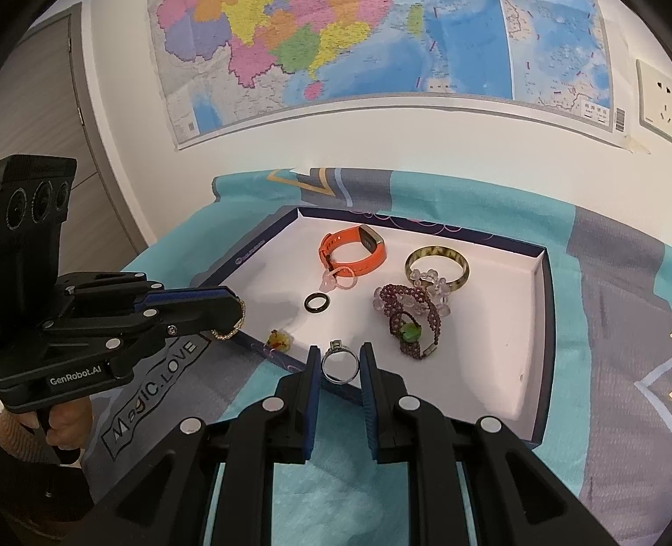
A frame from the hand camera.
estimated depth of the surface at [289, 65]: 0.322 meters
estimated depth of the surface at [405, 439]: 0.065 meters
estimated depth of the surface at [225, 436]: 0.066 meters
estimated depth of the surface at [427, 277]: 0.219 meters
